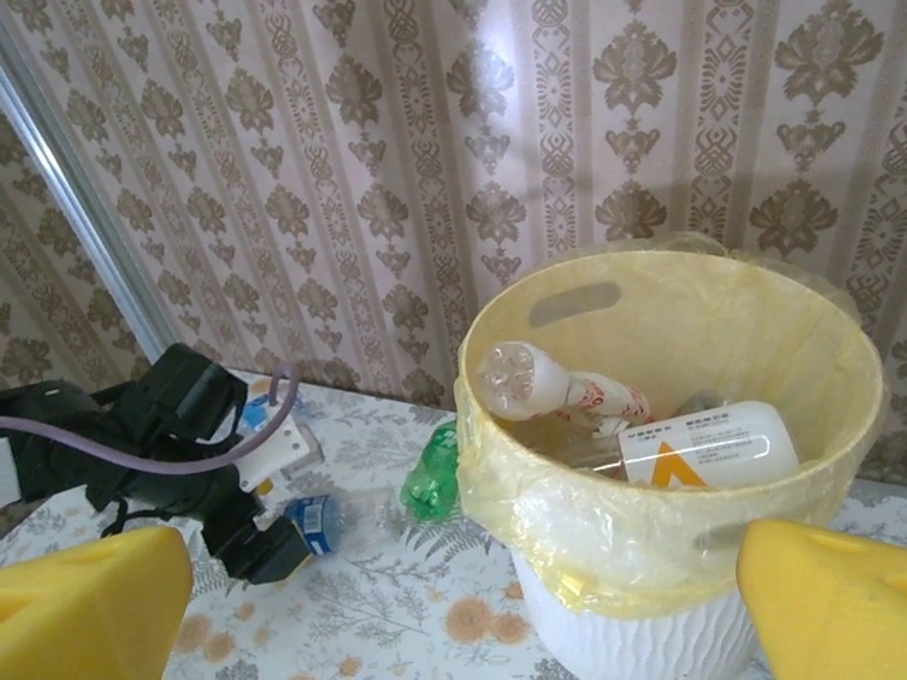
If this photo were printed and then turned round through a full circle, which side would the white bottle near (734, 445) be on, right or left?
Right
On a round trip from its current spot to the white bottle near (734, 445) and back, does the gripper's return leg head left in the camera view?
Yes
